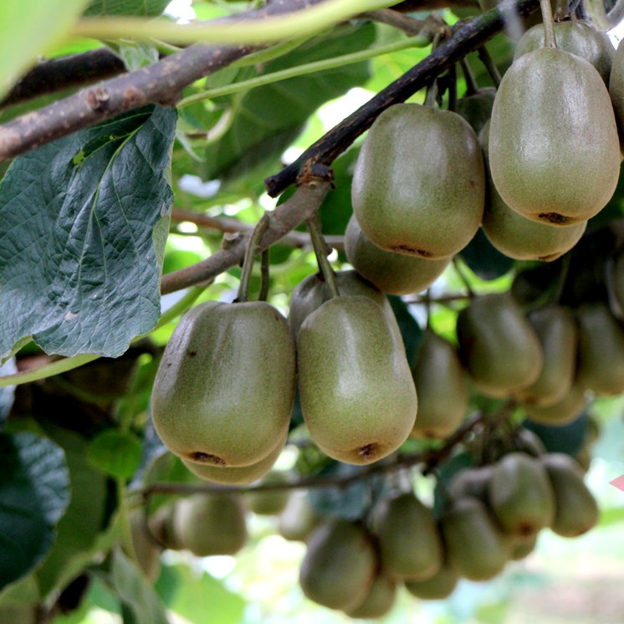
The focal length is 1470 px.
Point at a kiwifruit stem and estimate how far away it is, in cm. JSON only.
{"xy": [250, 259], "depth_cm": 53.8}
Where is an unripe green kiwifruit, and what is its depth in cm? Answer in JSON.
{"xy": [554, 139], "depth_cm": 48.5}
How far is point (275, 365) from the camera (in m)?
0.524
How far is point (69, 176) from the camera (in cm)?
54.9
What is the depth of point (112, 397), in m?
0.806
